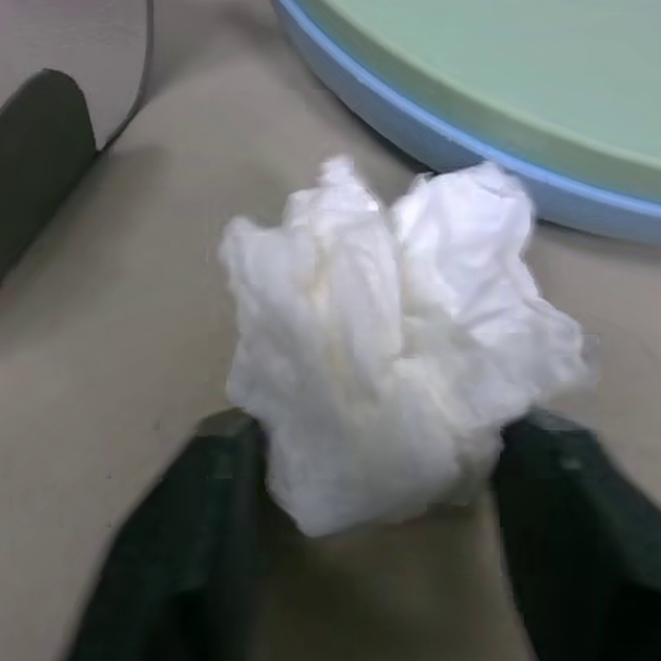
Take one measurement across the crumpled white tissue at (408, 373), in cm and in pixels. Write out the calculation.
True span ≈ 5.6 cm
Opposite edges: (326, 161), (459, 502)
Span in the image = sqrt((459 - 326)^2 + (502 - 161)^2) = 366 px
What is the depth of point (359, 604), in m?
0.088
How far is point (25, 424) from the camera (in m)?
0.100
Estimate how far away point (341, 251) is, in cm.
8.2
